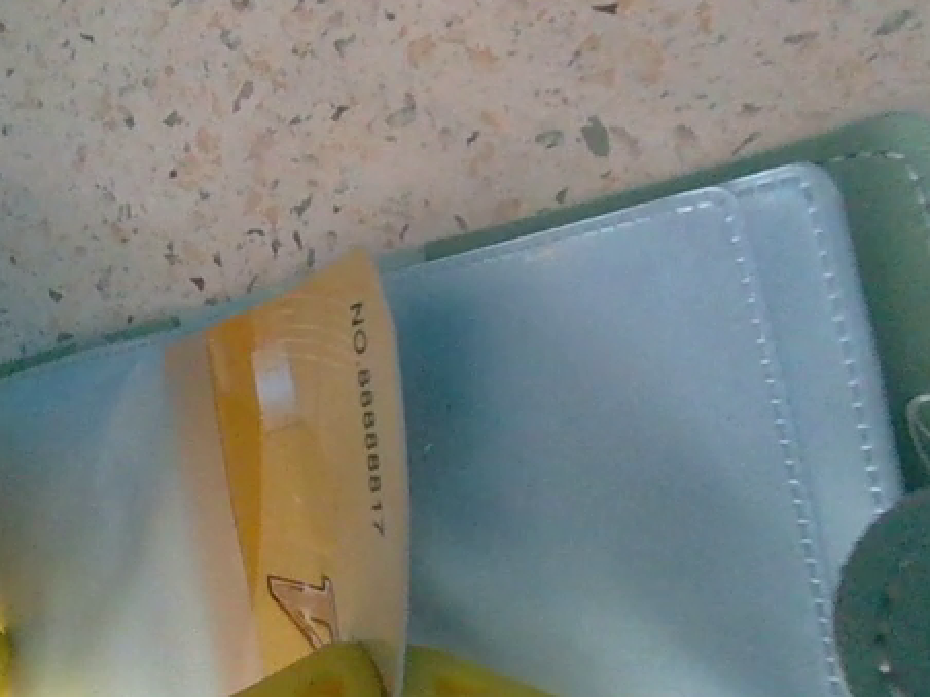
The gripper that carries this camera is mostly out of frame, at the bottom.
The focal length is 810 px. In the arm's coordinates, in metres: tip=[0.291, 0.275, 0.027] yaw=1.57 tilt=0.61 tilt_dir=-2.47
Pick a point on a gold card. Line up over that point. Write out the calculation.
Gold card: pixel (299, 484)
Spot straight below the gripper: (450, 638)
Offset right in the image ≈ -0.014 m
Offset up in the image ≈ 0.023 m
Image right, in the arm's axes = (cos(yaw), sin(yaw)) = (cos(1.57), sin(1.57)) = (0.001, 1.000)
Image up, in the arm's axes = (-sin(yaw), cos(yaw)) = (-1.000, 0.001)
Move = offset right × image right + offset up × image up = -0.014 × (0.001, 1.000) + 0.023 × (-1.000, 0.001) = (-0.023, -0.014) m
New position = tip + move = (0.291, 0.275) + (-0.023, -0.014) = (0.268, 0.261) m
Length of the move = √((-0.023)² + (-0.014)²) = 0.027 m
Lined up to begin with (within 0.02 m)? 0.027 ≥ 0.02, so no
